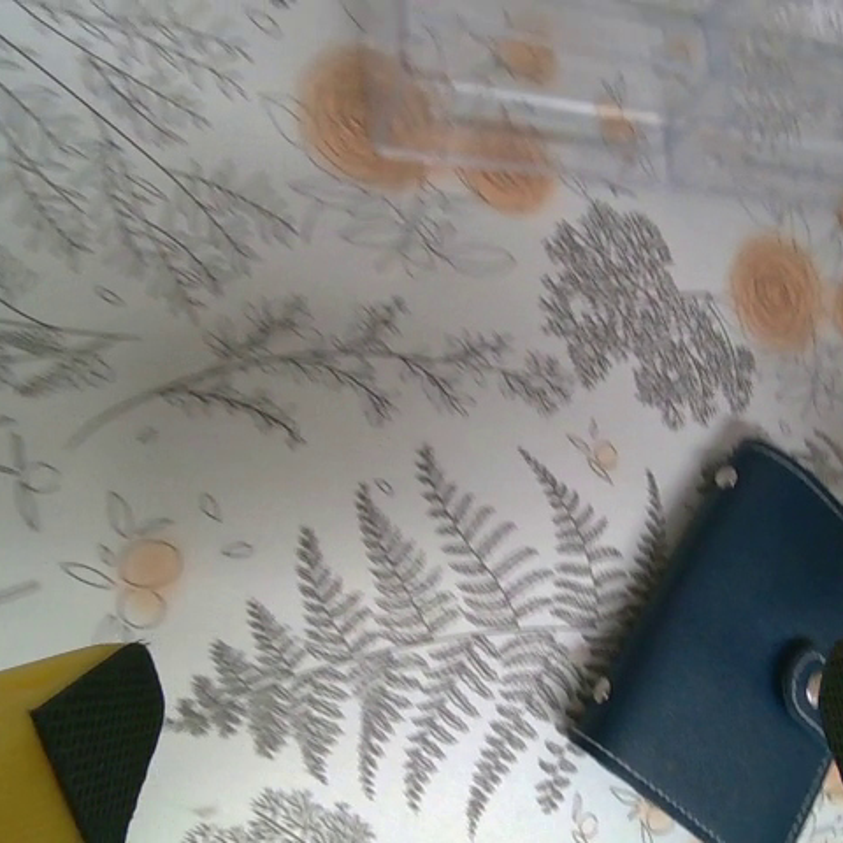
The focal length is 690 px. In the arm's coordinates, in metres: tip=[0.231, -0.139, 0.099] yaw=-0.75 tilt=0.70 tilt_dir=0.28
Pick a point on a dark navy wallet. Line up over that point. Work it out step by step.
Dark navy wallet: at (701, 715)
Going straight down, the gripper lands at: (349, 603)
Offset right in the picture ≈ 0.093 m
Offset up in the picture ≈ -0.034 m
Picture right, in the arm's axes = (cos(yaw), sin(yaw)) = (cos(-0.75), sin(-0.75)) = (0.732, -0.682)
Picture up, in the arm's axes = (-sin(yaw), cos(yaw)) = (0.682, 0.732)
Move = offset right · picture right + offset up · picture up = 0.093 · (0.732, -0.682) + (-0.034) · (0.682, 0.732) = (0.045, -0.088) m
Target = tip + move = (0.231, -0.139) + (0.045, -0.088) = (0.276, -0.227) m
Length of the move = √(0.045² + (-0.088)²) = 0.099 m
Lined up already (within 0.02 m)? 0.099 ≥ 0.02, so no
